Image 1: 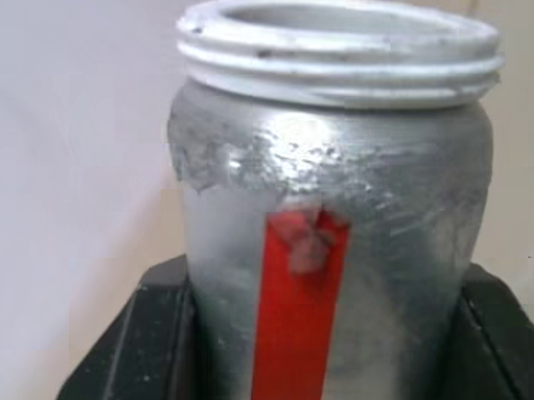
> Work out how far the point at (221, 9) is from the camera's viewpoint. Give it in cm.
It's about 8.0cm away.
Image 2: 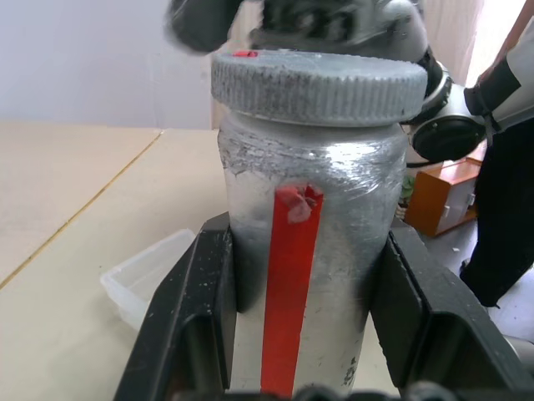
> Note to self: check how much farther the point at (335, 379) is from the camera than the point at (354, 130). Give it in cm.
Approximately 2.8cm.
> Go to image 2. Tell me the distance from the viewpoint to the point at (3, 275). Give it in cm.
28.1cm.
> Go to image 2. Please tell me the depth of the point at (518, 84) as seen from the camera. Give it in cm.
About 28.2cm from the camera.
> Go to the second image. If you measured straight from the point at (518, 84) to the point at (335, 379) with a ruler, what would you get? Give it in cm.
Somewhere around 31.5cm.
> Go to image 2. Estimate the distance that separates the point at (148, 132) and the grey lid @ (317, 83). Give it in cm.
Around 61.2cm, point to point.
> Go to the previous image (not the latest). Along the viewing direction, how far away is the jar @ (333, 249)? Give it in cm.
Roughly 6.2cm.
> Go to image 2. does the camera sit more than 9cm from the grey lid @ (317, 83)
No.
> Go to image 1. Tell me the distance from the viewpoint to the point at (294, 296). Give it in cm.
It's about 6.4cm away.
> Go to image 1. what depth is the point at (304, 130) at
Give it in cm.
The camera is 6.2cm from the point at (304, 130).
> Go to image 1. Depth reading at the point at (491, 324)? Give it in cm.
Close to 7.1cm.
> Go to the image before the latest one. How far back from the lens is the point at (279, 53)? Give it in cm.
I'd estimate 6.1cm.
